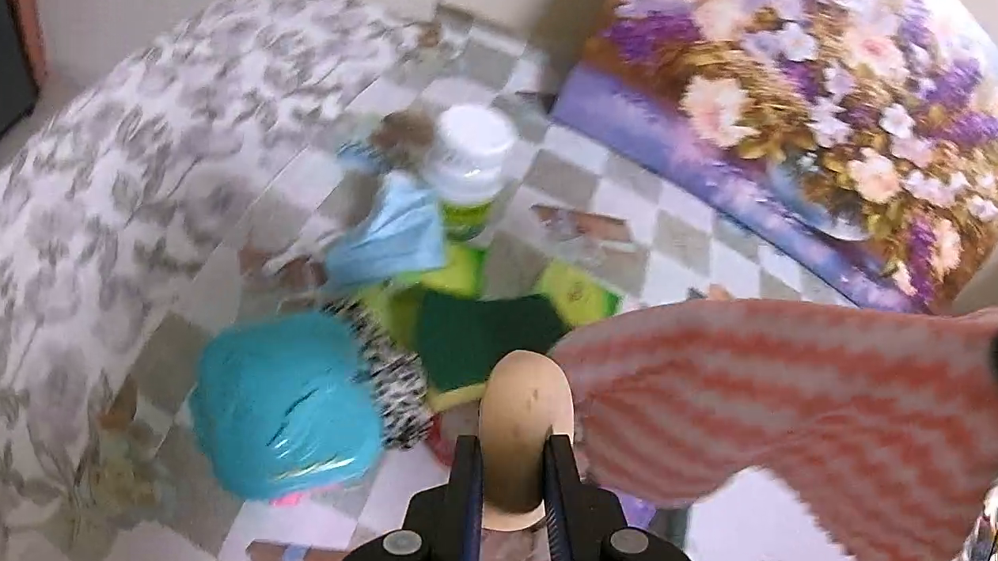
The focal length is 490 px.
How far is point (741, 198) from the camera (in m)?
0.483
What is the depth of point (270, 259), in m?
0.321
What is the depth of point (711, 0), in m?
0.363
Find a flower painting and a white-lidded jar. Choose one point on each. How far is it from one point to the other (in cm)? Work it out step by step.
Flower painting: pixel (775, 54), depth ~ 37.7 cm
White-lidded jar: pixel (462, 168), depth ~ 29.8 cm
Difference in the image plane ~ 34.2 cm
Depth difference = 37.7 - 29.8 = 7.9 cm
Straight-line distance = sqrt(difference in the image plane**2 + depth difference**2) = sqrt(34.2**2 + 7.9**2) = 35.1 cm
